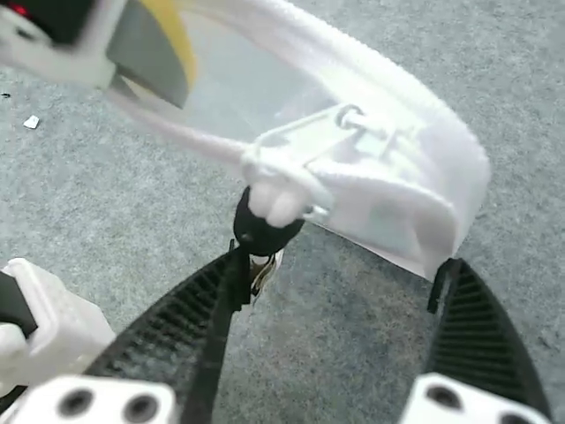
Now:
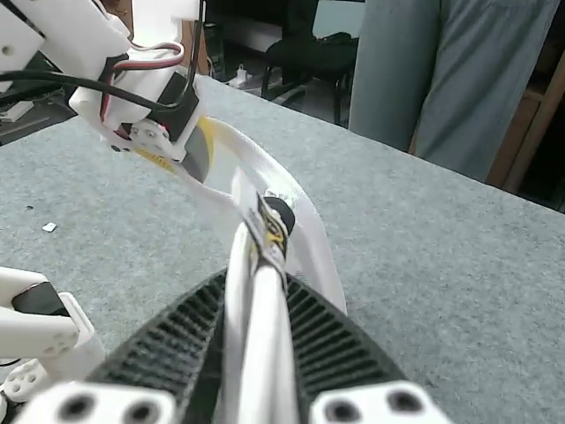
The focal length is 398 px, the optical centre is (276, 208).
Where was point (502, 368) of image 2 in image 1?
out of view
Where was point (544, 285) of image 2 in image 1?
out of view
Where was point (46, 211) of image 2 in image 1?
[26, 99]
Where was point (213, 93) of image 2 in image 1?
out of view
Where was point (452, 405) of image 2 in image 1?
out of view
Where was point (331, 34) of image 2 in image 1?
out of view
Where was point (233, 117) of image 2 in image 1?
out of view
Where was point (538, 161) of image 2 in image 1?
out of view
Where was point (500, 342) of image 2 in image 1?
out of view
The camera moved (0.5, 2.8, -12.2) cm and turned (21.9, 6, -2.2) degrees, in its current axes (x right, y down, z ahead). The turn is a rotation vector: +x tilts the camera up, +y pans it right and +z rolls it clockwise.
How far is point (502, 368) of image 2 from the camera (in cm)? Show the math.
Match in image 1: out of view, so can't triangulate
Depth ≈ 32.2 cm
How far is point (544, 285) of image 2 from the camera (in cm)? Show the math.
Match in image 1: out of view, so can't triangulate
Depth ≈ 38.2 cm
